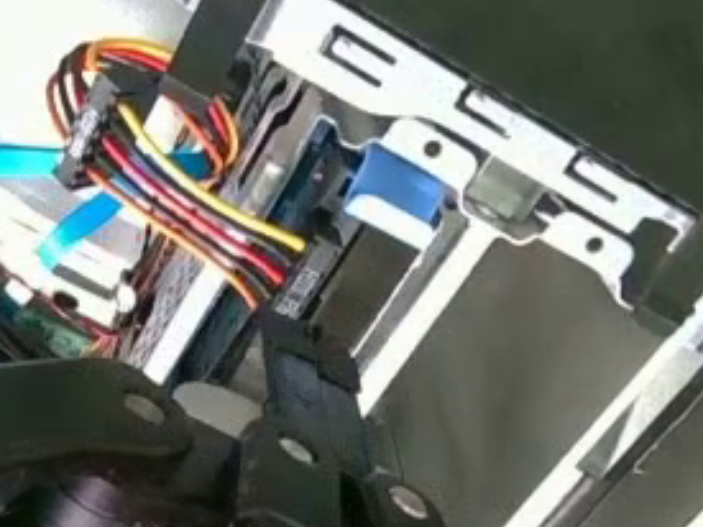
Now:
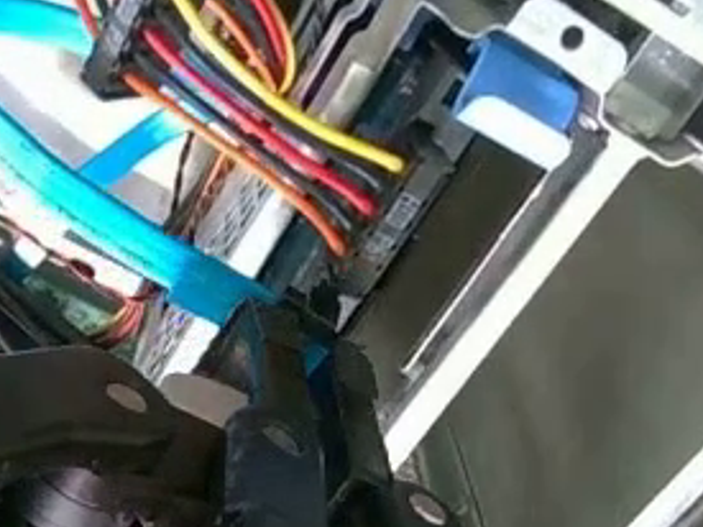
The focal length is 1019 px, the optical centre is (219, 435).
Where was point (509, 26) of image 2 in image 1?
[383, 140]
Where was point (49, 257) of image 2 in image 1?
[36, 295]
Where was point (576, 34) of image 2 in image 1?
[435, 146]
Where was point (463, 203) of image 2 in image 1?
[357, 274]
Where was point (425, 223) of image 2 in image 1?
[329, 287]
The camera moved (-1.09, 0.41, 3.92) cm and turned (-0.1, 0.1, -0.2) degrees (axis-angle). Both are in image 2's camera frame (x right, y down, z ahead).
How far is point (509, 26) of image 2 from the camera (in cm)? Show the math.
In image 1: (383, 140)
Lens distortion: small
Corrected for the turn = (383, 140) rotated by (0.1, -0.1, 0.2) degrees = (382, 139)
Shift in x = 382 - 509 = -127 px
Pixels from centre = 382 - 219 = 163 px
Depth = (focal length * move right - pixels from centre * move ahead) / shift = (1019 * (-1.09) - 163 * 3.92) / (-127) = (-1110.71 - 638.96) / (-127) = -1749.67 / (-127) = 13.8 cm
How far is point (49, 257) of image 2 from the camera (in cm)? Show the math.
In image 1: (36, 295)
Lens distortion: small
Corrected for the turn = (36, 295) rotated by (0.1, -0.1, 0.2) degrees = (35, 293)
Shift in y = 293 - 257 = 36 px
Pixels from centre = 293 - 435 = -142 px
Depth = (focal length * move down - pixels from centre * move ahead) / shift = (1019 * 0.41 - (-142) * 3.92) / 36 = (417.79 - (-556.64)) / 36 = 974.43 / 36 = 27.1 cm
